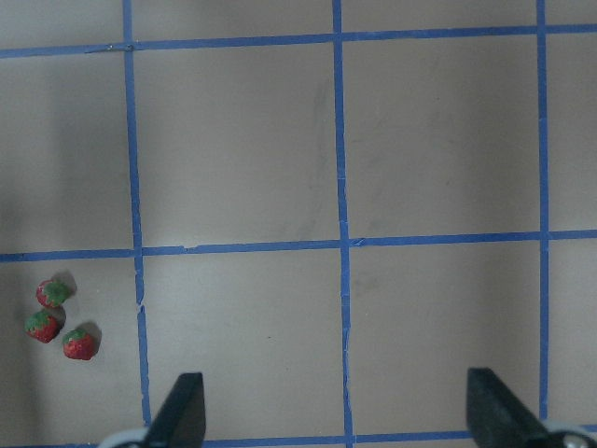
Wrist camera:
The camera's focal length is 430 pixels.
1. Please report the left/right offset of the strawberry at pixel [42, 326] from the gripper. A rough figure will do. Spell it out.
left thirty-one centimetres
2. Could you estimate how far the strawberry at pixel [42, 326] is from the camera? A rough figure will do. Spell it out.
forty-nine centimetres
